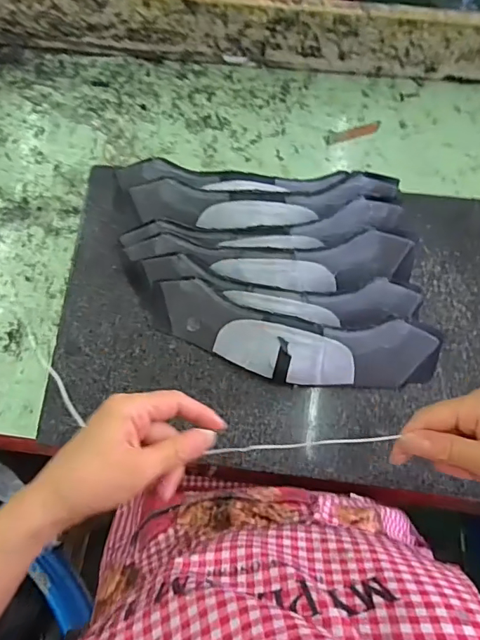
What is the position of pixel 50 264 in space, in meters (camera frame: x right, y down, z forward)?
(-0.239, -0.069, 0.592)

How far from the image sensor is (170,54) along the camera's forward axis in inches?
25.43

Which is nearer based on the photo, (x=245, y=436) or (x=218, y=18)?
(x=245, y=436)

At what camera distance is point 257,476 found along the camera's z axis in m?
0.597

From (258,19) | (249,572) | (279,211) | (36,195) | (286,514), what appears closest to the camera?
(249,572)

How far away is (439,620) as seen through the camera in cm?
21.8

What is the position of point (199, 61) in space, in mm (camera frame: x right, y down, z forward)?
(-55, -355, 645)

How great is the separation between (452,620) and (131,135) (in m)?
0.611

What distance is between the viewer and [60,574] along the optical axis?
24.97 inches

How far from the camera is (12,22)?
632mm

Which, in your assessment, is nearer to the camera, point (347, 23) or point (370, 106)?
point (347, 23)

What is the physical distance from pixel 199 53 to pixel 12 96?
26.5cm

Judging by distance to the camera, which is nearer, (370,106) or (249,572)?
(249,572)

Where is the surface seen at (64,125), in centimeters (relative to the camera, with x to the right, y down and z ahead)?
(-23.8, -26.3, 63.5)

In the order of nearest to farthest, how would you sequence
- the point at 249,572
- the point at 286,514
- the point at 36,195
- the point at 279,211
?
the point at 249,572 → the point at 286,514 → the point at 279,211 → the point at 36,195

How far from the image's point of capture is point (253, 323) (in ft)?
1.593

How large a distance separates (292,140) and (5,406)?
488 mm

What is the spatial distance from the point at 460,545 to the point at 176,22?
1.268m

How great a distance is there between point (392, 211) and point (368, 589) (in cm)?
38.7

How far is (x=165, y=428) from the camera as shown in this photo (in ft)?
1.120

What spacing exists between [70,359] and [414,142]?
0.506 meters

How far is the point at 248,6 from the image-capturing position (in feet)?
1.805

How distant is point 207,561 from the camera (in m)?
0.273
